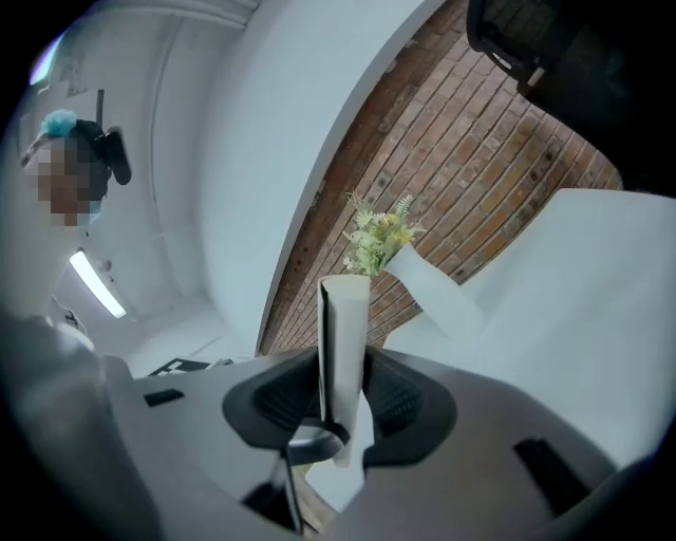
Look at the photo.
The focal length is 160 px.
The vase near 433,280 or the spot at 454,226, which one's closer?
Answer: the vase near 433,280
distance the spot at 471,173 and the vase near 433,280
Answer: 45.4 cm
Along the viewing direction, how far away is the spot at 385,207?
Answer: 62.0 cm
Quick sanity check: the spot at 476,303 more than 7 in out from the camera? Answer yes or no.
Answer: yes
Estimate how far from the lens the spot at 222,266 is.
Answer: 154.2 cm
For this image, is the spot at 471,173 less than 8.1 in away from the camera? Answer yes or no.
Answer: no
